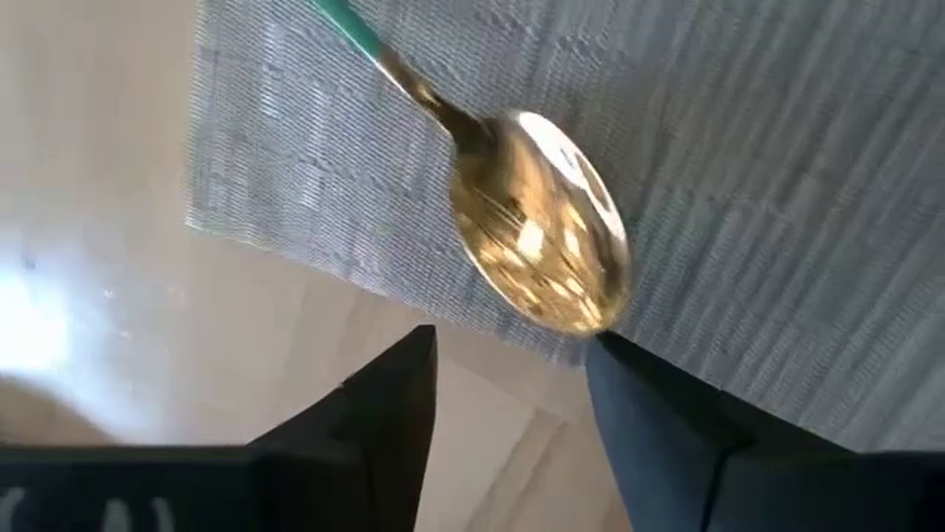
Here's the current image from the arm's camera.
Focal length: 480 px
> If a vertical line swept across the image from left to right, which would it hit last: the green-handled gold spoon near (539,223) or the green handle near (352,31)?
the green-handled gold spoon
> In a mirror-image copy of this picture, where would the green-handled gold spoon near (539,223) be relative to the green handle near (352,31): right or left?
left
